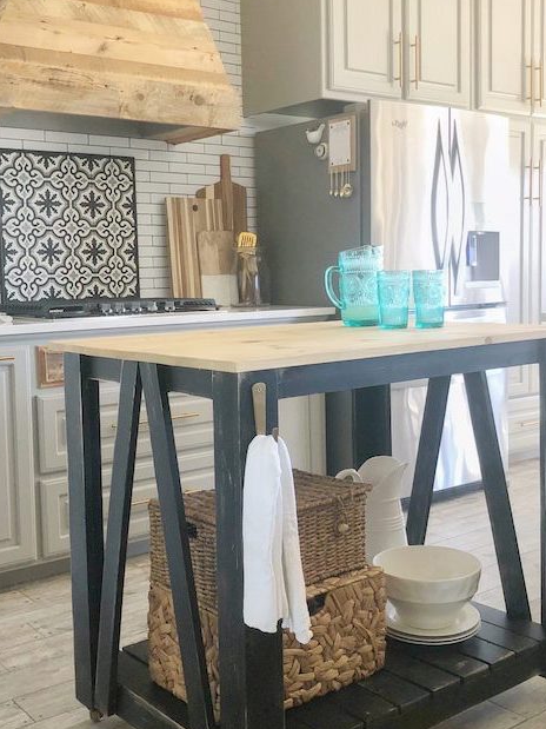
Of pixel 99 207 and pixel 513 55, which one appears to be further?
pixel 513 55

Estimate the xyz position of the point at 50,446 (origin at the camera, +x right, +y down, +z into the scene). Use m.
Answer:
(-0.75, 0.28, 3.04)

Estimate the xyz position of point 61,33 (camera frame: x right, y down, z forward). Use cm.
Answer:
(-72, -113, 304)

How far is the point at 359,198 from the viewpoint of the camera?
144 inches

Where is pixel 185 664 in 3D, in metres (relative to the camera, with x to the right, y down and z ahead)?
(-0.17, 0.57, 1.71)

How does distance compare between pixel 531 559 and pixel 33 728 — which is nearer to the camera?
pixel 33 728

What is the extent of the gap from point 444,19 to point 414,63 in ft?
0.98

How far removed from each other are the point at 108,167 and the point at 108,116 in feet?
1.96

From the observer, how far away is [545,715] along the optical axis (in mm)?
2064

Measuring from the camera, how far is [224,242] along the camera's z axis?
407 cm

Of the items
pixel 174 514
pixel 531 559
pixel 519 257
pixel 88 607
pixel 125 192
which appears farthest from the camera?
pixel 519 257

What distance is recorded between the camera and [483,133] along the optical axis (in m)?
4.02

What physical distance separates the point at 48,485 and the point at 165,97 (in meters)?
1.45

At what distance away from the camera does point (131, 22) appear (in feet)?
10.6

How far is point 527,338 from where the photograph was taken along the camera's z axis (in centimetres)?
200

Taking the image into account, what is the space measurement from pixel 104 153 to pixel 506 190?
72.7 inches

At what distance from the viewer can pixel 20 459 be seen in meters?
2.98

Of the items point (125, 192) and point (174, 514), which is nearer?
point (174, 514)

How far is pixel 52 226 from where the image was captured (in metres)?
3.59

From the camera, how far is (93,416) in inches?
77.6

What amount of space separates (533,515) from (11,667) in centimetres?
221

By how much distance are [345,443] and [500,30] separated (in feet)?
7.26

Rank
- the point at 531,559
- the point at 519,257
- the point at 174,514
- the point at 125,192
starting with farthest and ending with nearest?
the point at 519,257 > the point at 125,192 > the point at 531,559 > the point at 174,514
